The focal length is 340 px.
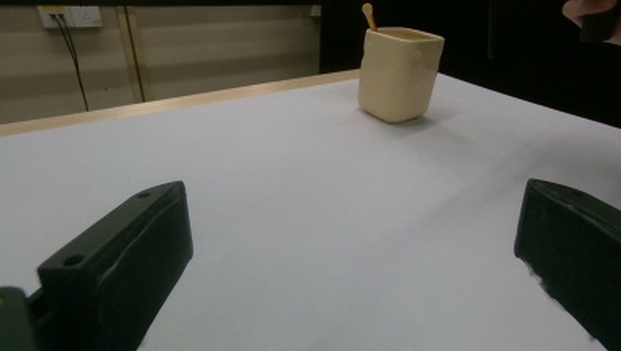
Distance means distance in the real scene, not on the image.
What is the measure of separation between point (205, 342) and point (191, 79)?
5.100ft

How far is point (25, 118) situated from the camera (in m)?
1.232

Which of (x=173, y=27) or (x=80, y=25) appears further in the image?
(x=173, y=27)

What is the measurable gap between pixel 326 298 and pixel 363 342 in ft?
0.118

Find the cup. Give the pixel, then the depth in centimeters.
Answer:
[398, 74], 41.9 centimeters

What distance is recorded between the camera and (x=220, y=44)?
157.7 centimetres

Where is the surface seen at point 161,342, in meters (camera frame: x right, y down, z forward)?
(-0.081, 0.091, 0.188)

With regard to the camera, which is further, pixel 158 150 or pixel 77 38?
pixel 77 38

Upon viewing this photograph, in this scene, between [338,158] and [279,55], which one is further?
[279,55]

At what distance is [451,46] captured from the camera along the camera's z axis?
1105mm

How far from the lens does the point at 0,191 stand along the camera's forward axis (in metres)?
0.288

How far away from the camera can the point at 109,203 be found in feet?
0.933

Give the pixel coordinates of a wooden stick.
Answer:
(367, 13)

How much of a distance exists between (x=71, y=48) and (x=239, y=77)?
0.704 metres

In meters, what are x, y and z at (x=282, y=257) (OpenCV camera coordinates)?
(-0.020, 0.058, 0.246)

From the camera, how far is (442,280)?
236 millimetres

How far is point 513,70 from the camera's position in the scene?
3.075 feet

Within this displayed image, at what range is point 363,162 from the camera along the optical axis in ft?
1.207

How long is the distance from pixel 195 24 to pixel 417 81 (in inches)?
52.04
